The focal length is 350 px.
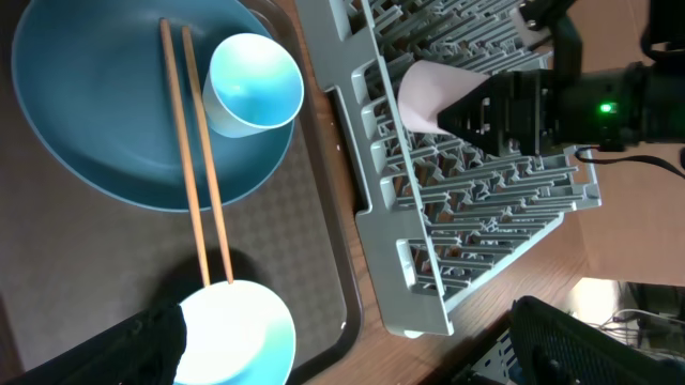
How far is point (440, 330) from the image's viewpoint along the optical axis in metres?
0.371

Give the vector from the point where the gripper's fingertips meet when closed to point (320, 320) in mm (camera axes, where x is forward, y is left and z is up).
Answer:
(290, 26, -107)

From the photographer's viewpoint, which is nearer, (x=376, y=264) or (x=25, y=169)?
(x=25, y=169)

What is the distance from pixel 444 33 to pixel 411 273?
1.196 ft

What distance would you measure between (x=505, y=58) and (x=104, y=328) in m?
0.658

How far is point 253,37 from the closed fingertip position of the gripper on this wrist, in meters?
0.247

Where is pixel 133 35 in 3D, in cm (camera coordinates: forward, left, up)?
(29.8, 18.3, 13.6)

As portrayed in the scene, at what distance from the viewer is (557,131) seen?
27.3cm

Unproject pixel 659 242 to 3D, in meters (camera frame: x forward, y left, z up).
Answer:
(0.717, -0.656, -0.102)

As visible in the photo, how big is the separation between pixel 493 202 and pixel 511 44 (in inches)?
11.56

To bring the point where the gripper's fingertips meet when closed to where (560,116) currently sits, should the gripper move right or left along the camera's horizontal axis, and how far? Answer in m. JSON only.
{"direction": "right", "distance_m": 0.168}

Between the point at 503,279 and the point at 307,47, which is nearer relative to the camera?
the point at 307,47

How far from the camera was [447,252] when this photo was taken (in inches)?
20.36

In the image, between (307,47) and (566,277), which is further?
(566,277)

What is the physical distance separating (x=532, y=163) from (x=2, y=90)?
732mm

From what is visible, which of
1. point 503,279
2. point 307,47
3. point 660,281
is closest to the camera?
point 307,47

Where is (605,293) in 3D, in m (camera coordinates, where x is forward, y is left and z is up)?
(2.781, -2.103, -0.812)

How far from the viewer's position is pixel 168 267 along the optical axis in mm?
301

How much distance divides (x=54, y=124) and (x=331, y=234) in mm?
265

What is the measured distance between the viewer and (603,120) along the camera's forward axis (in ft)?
0.821

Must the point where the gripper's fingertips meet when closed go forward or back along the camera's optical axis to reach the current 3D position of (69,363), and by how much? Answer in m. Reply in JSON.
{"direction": "back", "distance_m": 0.035}

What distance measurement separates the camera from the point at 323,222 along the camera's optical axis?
39.9 centimetres

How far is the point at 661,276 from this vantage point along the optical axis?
28.84 inches

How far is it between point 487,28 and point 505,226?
32.9 cm

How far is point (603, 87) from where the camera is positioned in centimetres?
24.9

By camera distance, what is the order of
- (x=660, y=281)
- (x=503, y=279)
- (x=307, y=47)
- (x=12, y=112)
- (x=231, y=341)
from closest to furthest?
1. (x=12, y=112)
2. (x=231, y=341)
3. (x=307, y=47)
4. (x=503, y=279)
5. (x=660, y=281)

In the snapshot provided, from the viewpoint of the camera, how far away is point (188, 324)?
0.299m
